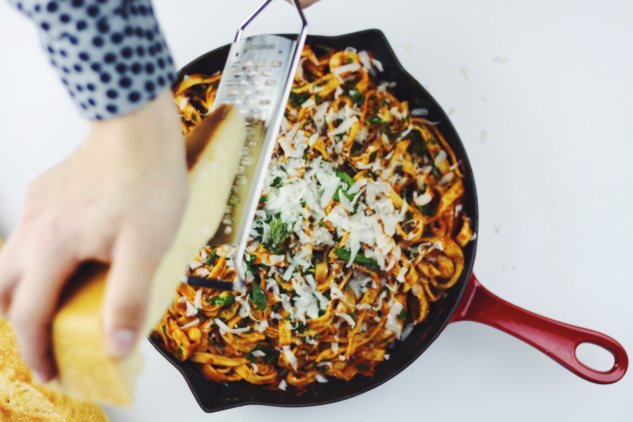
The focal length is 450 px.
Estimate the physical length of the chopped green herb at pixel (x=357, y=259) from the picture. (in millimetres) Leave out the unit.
39
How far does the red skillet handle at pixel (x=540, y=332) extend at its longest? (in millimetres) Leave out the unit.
143
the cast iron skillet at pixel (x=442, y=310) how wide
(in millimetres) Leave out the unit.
269
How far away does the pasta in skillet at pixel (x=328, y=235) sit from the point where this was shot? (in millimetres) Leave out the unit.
367
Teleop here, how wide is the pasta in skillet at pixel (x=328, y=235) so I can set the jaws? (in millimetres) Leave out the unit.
255
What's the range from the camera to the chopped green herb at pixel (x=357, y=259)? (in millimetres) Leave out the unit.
366
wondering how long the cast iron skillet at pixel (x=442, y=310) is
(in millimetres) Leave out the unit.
409
